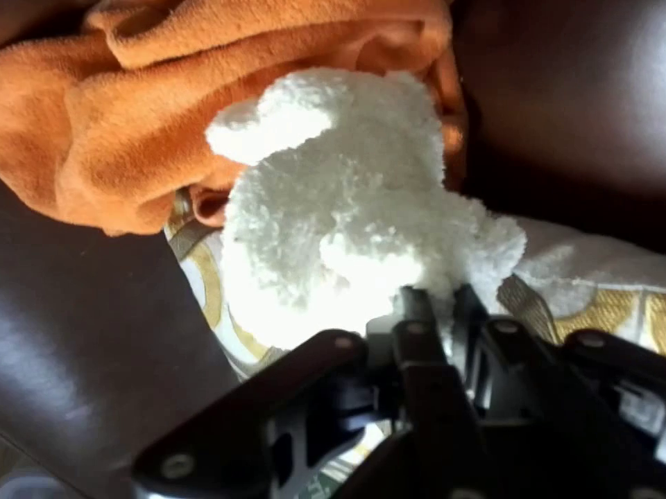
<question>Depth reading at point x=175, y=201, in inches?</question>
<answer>15</answer>
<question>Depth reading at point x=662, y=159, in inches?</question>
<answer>12</answer>
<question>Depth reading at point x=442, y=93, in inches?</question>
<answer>13</answer>
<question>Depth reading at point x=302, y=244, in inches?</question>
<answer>7</answer>
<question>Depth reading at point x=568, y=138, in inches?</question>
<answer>13</answer>
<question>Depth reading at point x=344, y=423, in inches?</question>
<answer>5</answer>
